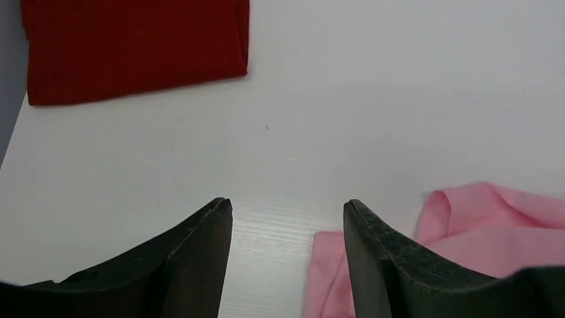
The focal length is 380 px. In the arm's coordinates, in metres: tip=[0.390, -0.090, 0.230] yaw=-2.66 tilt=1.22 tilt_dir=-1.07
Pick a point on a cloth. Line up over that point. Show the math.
Cloth: at (131, 11)
Going straight down, the gripper lands at: (306, 256)
Error right in the image: about -0.186 m
Error up in the image: about 0.257 m
Image right, in the arm's axes = (cos(yaw), sin(yaw)) = (cos(-2.66), sin(-2.66)) = (-0.886, -0.463)
Image up, in the arm's axes = (-sin(yaw), cos(yaw)) = (0.463, -0.886)
Move = error right * image right + error up * image up = -0.186 * (-0.886, -0.463) + 0.257 * (0.463, -0.886) = (0.284, -0.142) m
Target = tip + move = (0.390, -0.090) + (0.284, -0.142) = (0.674, -0.232) m
Length of the move = sqrt(0.284^2 + (-0.142)^2) = 0.318 m
Already lined up (within 0.02 m)? 0.318 >= 0.02, so no
